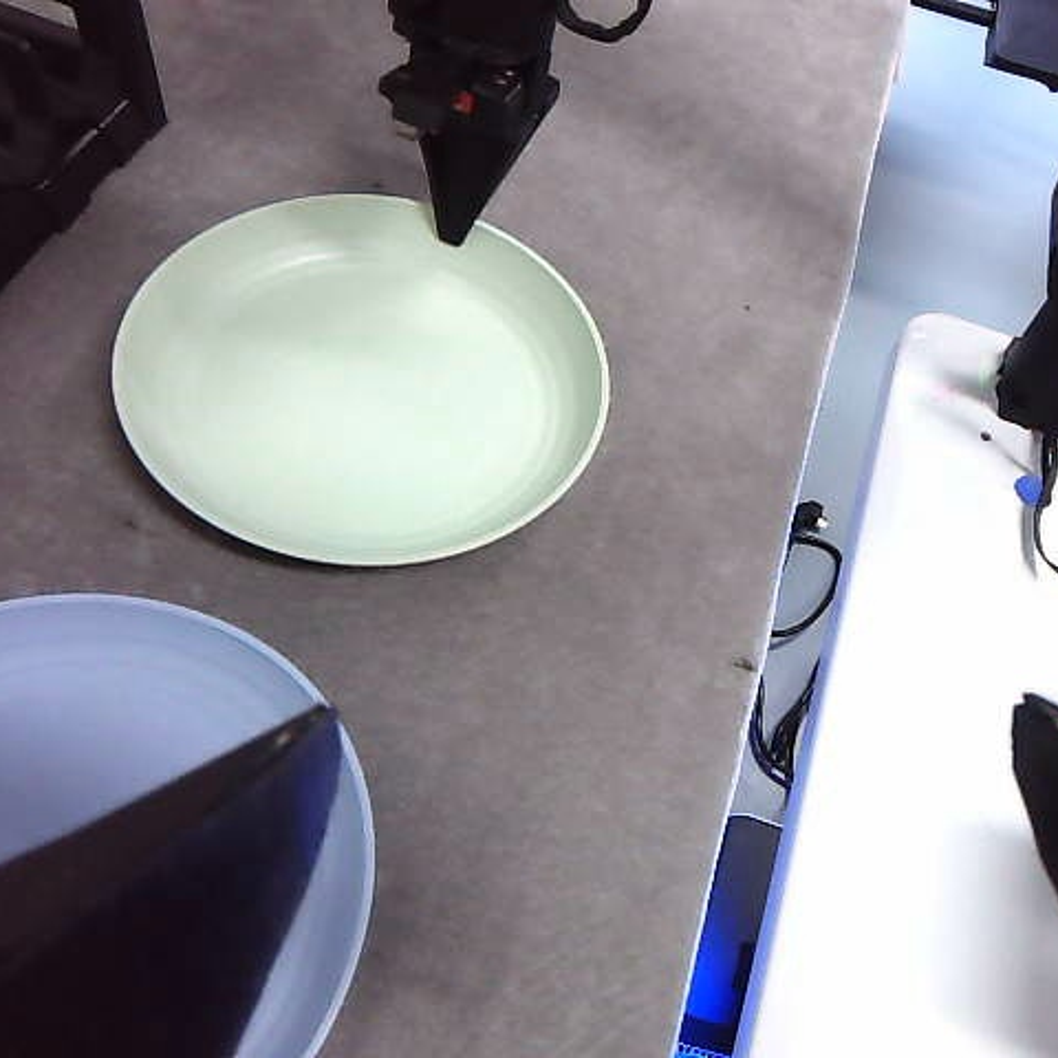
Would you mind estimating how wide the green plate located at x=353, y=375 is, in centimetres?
20.2 centimetres

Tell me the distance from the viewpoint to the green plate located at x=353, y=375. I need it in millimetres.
451 millimetres

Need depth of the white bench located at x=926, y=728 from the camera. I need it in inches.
16.8 inches

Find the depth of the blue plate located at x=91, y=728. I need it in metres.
0.346 metres

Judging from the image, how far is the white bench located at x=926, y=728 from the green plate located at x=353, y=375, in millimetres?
296 millimetres

